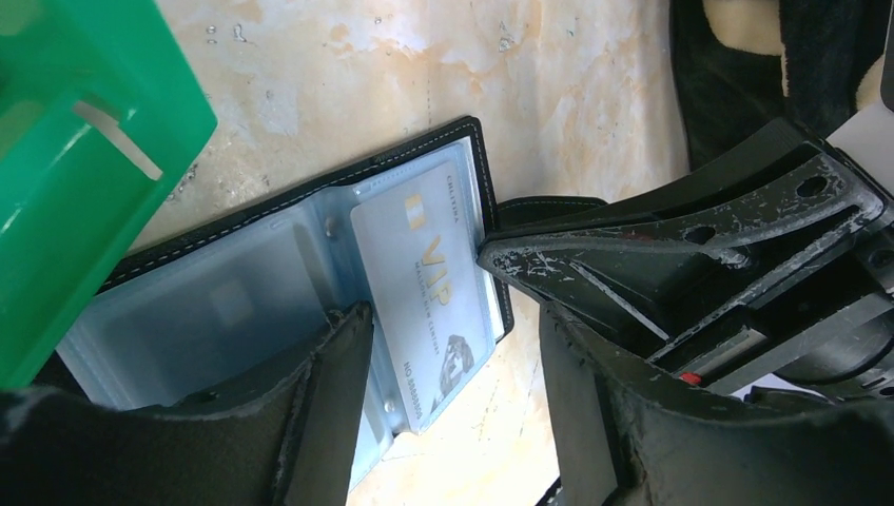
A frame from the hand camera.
The distance separating the pale VIP card at pixel (411, 227) from the fingertips is 3 centimetres.
